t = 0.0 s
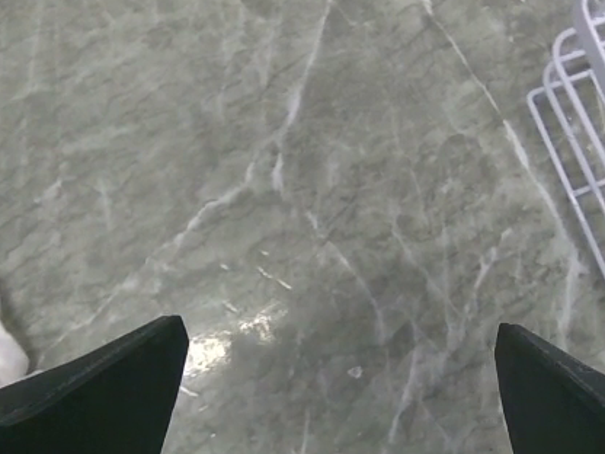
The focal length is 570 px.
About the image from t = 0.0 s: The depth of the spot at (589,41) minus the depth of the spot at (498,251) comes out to -10.0 centimetres.
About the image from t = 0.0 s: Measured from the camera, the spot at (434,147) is 33.4 centimetres away.
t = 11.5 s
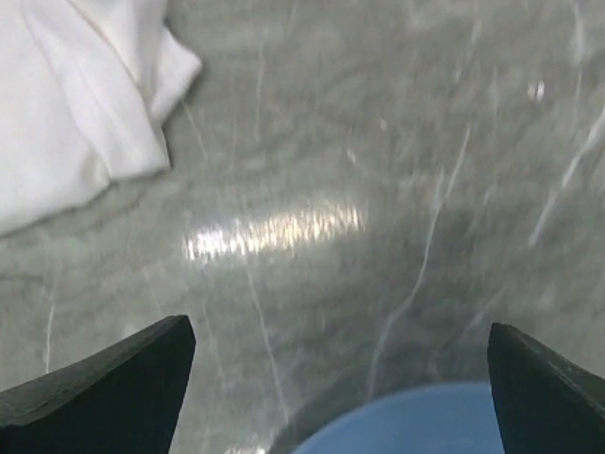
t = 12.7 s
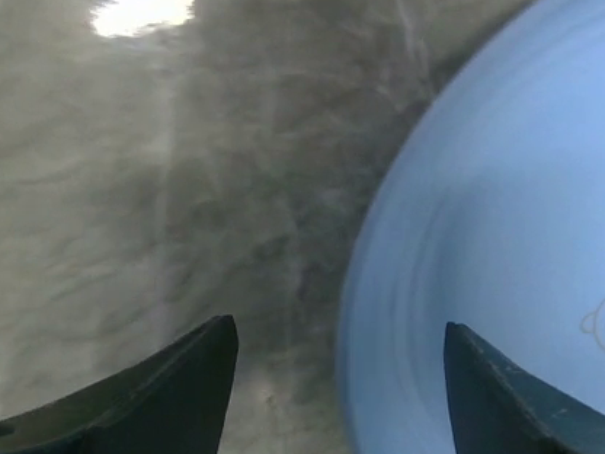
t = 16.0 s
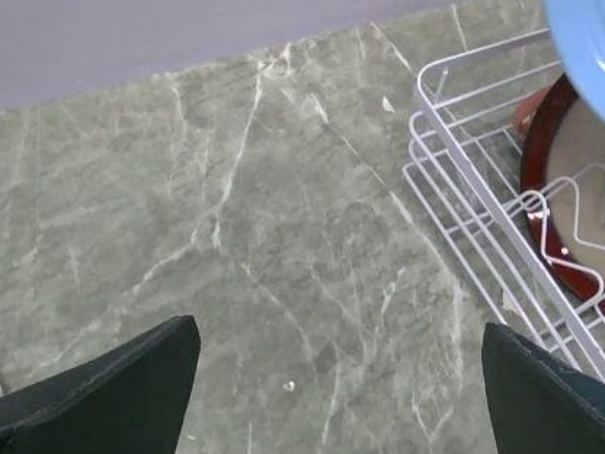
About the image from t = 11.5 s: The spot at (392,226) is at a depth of 24.5 centimetres.
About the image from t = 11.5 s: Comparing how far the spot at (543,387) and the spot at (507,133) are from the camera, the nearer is the spot at (543,387).
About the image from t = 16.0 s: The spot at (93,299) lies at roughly 38.8 centimetres from the camera.
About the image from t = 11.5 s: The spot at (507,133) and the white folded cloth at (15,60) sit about 20.7 centimetres from each other.
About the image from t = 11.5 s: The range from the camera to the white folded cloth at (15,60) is 24.8 centimetres.
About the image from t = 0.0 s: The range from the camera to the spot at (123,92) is 33.7 centimetres.
